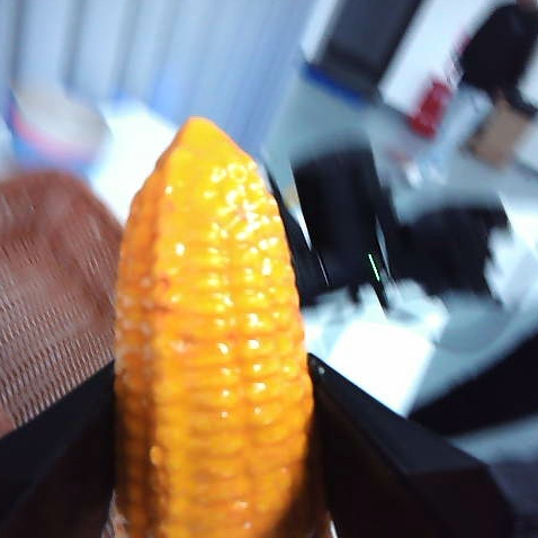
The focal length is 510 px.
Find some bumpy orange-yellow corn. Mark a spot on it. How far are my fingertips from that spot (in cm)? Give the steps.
Where the fingertips would meet: at (216, 372), depth ≈ 13.3 cm
Bumpy orange-yellow corn: at (214, 394), depth ≈ 9.5 cm
Forward = object depth - fingertip depth = 9.5 - 13.3 = -3.8 cm
Right of the fingertips ≈ 0.0 cm
Down from the fingertips ≈ -0.3 cm
Distance = sqrt(forward^2 + right^2 + down^2) = sqrt((-3.8)^2 + 0.0^2 + (-0.3)^2) = 3.8 cm
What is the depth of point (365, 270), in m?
0.364
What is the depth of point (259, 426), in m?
0.097
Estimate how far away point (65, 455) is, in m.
0.087
